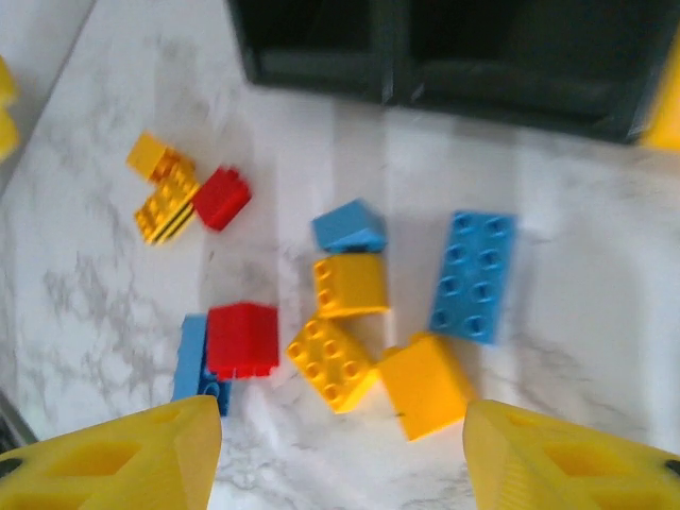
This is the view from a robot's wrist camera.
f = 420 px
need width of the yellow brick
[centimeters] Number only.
3.4
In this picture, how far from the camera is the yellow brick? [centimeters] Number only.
22.4
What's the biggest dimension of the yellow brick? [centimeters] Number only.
5.0
